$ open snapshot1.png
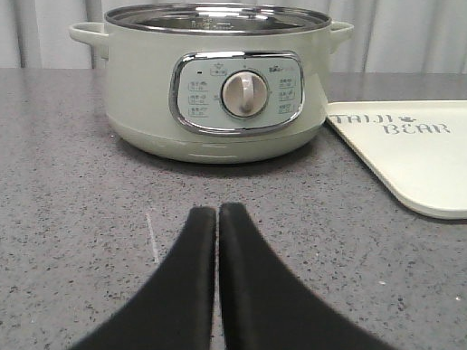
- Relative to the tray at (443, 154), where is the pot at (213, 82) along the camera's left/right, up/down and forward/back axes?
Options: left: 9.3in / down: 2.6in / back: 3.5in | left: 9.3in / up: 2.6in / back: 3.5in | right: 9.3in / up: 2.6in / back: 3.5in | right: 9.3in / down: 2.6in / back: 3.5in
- left: 9.3in / up: 2.6in / back: 3.5in
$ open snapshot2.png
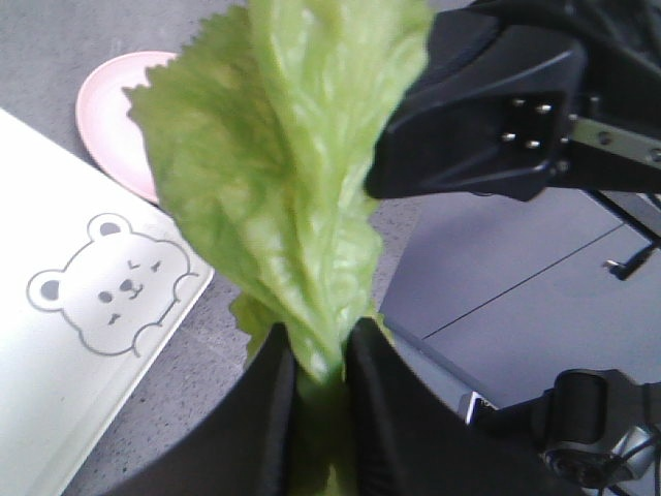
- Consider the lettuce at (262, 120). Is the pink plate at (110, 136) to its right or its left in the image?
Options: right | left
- left
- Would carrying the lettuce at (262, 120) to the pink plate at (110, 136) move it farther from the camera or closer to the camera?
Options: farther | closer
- farther
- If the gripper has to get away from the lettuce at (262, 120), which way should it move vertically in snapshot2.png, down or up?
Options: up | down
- down
